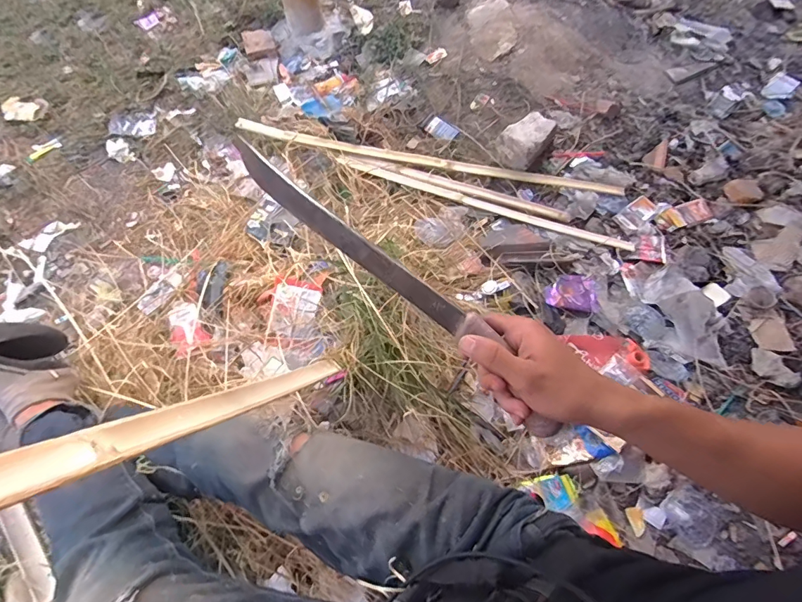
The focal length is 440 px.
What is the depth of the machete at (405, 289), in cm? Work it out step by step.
Edges: (237, 136), (561, 426)
True span ≈ 41.2 cm
Apparent span = sqrt((561 - 237)^2 + (426 - 136)^2) = 435 px
Depth = focal length * true span / apparent span = 440 * 41.2 / 435 = 41.7 cm
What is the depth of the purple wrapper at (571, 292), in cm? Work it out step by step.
Edges: (543, 292), (598, 299)
True span ≈ 12.9 cm
Apparent span = sqrt((598 - 543)^2 + (299 - 292)^2) = 55 px
Depth = focal length * true span / apparent span = 440 * 12.9 / 55 = 103.2 cm
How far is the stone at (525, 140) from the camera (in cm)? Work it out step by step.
Edges: (544, 116), (502, 165)
True span ≈ 17.4 cm
Apparent span = sqrt((544 - 502)^2 + (165 - 116)^2) = 65 px
Depth = focal length * true span / apparent span = 440 * 17.4 / 65 = 117.8 cm
